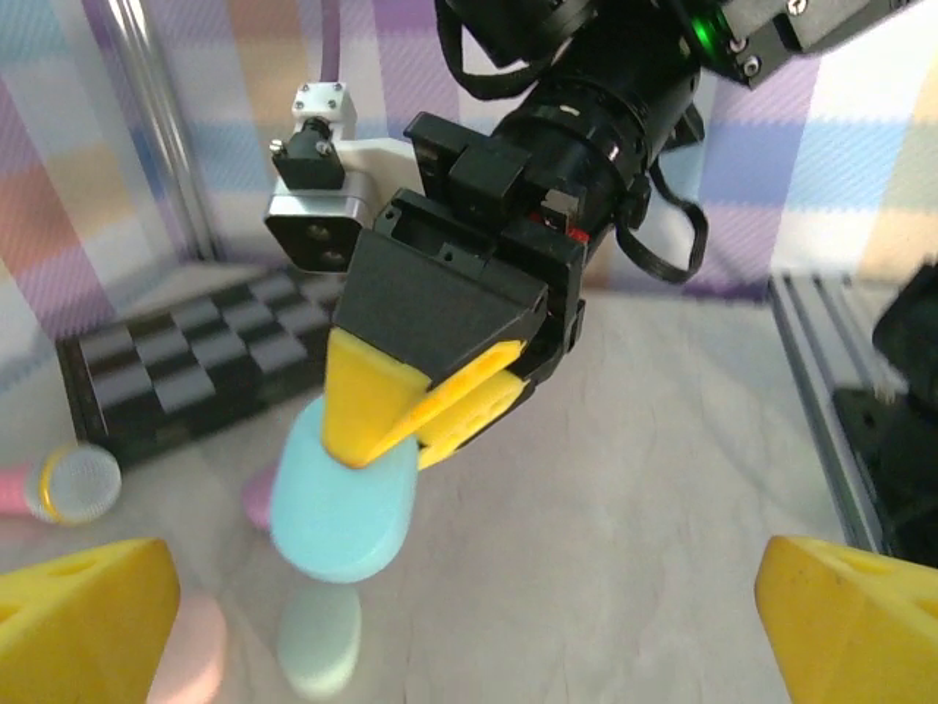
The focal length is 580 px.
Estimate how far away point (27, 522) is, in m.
0.40
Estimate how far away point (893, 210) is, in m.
0.58
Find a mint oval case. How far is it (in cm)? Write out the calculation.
Pixel: (320, 640)
Edges: (278, 637), (359, 646)
Size in the image = sqrt((359 - 278)**2 + (646 - 637)**2) = 81 px
Real size ~ 4.3 cm
Depth = focal length * real size / size in the image = 580 * 4.3 / 81 = 30.8 cm
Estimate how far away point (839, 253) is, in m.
0.61
